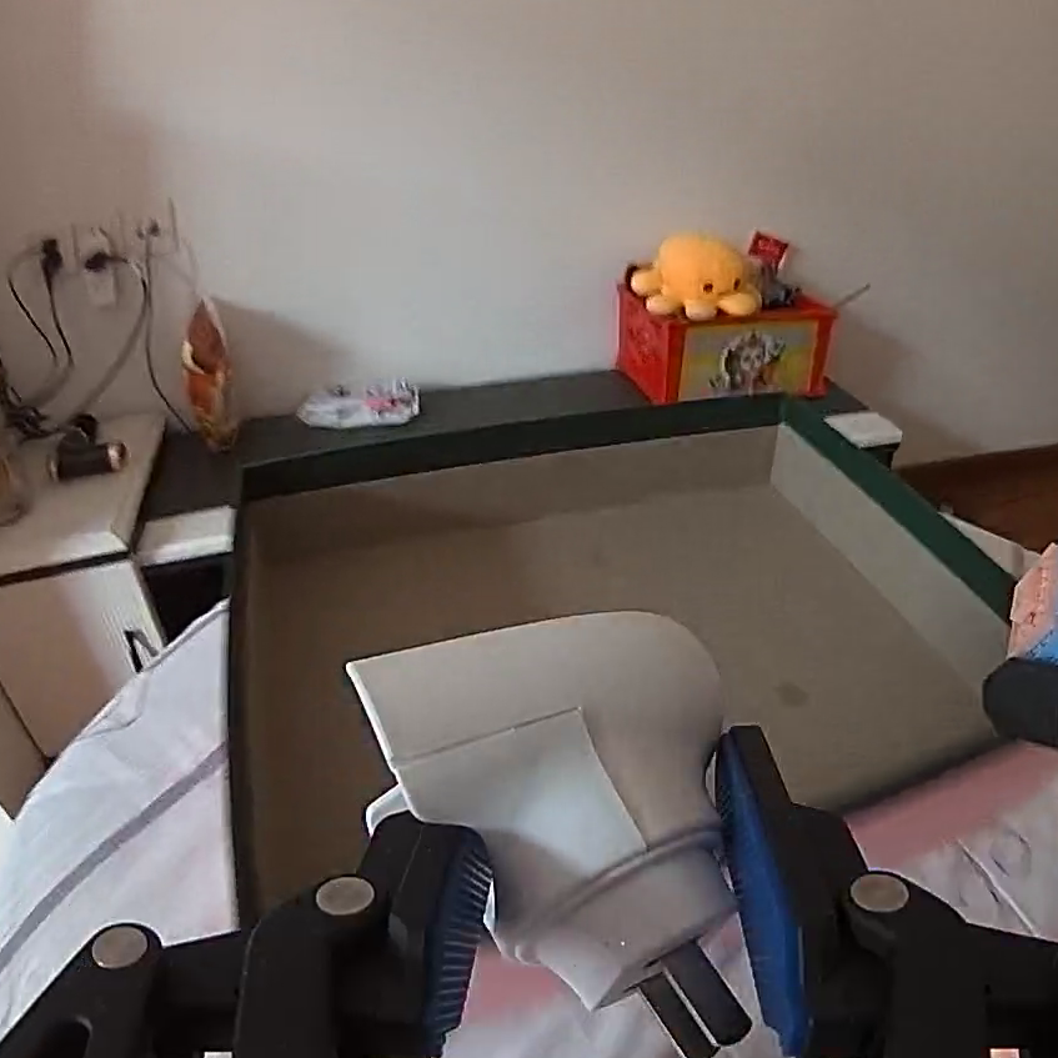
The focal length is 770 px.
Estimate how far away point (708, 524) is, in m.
0.383
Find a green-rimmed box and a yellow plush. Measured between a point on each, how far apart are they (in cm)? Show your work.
Green-rimmed box: pixel (846, 610), depth ≈ 33.0 cm
Yellow plush: pixel (700, 277), depth ≈ 112.2 cm
Gap across the image ≈ 44.5 cm
Depth gap = 112.2 - 33.0 = 79.2 cm
Straight-line distance = sqrt(gap across the image^2 + depth gap^2) = sqrt(44.5^2 + 79.2^2) = 90.8 cm
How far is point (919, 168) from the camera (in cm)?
135.0
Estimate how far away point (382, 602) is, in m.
0.321
